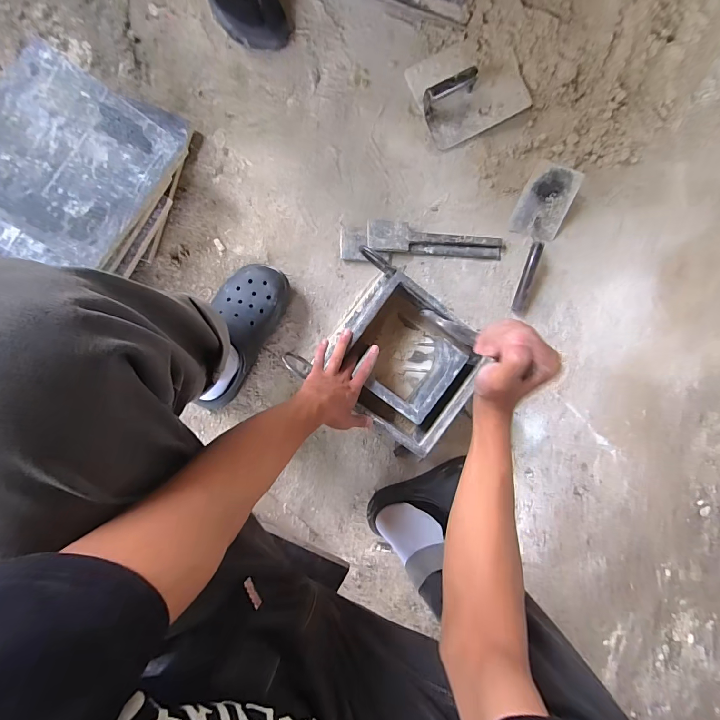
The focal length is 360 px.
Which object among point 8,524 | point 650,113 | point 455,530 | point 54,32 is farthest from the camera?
point 650,113

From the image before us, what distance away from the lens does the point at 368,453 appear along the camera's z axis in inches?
28.98

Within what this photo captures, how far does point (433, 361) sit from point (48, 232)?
659 millimetres

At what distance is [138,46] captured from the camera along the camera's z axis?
0.641 m

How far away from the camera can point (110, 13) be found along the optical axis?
25.09 inches

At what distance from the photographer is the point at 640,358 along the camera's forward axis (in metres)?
0.783

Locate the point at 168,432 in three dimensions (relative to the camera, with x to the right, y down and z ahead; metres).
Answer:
(-0.137, 0.052, 0.258)

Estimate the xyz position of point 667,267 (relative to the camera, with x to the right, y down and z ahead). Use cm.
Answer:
(66.6, -19.9, 77.3)

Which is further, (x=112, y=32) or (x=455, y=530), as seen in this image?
(x=112, y=32)

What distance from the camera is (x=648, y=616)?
880 millimetres

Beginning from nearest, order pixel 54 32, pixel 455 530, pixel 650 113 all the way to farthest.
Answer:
1. pixel 455 530
2. pixel 54 32
3. pixel 650 113

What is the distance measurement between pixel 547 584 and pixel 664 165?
0.956 m

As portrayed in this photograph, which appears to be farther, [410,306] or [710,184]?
[710,184]

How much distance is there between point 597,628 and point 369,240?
104.0cm

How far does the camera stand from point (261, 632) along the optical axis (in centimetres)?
36.7

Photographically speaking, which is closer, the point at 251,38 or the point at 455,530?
the point at 455,530

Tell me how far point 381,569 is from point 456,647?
1.430 feet

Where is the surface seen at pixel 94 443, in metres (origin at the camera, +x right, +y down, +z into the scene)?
(-0.145, 0.046, 0.198)

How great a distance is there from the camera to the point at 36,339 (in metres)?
0.170

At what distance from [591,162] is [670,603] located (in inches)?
42.29

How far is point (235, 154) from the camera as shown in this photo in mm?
662

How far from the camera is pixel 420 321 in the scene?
2.209ft

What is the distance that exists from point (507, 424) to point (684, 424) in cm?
76.6
